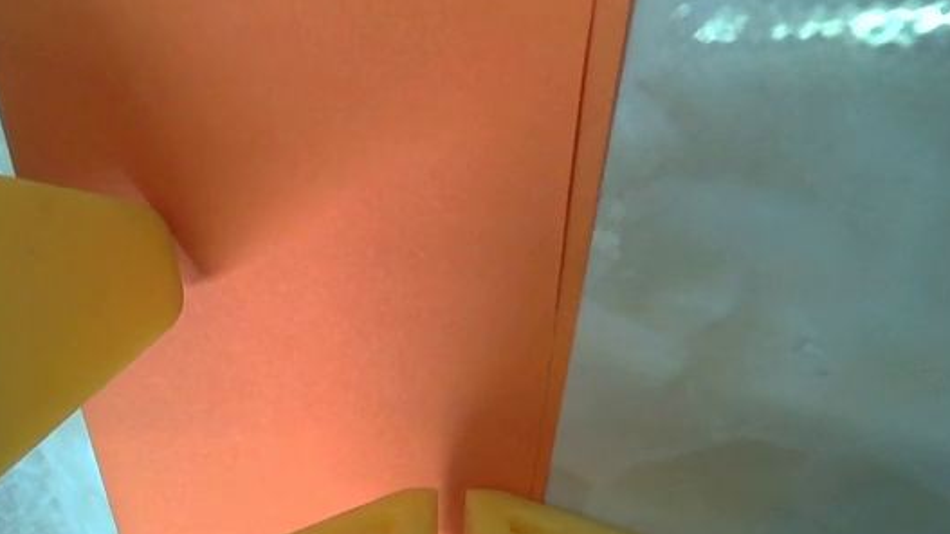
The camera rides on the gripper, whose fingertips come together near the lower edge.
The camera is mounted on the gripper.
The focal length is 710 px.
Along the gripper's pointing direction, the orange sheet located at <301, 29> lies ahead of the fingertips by 2 centimetres.
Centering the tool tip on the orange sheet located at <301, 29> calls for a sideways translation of 2 centimetres left.
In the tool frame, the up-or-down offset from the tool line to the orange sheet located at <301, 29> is 6 centimetres up.
